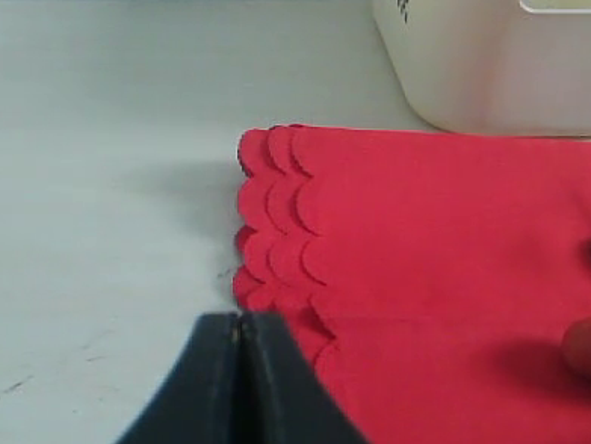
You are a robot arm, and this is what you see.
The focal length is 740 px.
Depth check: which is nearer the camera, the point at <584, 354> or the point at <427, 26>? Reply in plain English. Comparing the point at <584, 354> with the point at <427, 26>, the nearer to the camera is the point at <584, 354>.
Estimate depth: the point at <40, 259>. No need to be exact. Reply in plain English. Judging by eye, the point at <40, 259> is 38 cm from the camera.
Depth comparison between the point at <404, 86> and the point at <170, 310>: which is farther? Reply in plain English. Out of the point at <404, 86> and the point at <170, 310>, the one further from the camera is the point at <404, 86>.
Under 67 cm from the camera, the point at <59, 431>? yes
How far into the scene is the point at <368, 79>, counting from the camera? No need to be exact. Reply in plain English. The range from the camera to the point at <368, 79> is 55 cm.
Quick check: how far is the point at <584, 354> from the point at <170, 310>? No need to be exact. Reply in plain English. The segment joining the point at <584, 354> and the point at <170, 310> has a length of 18 cm.
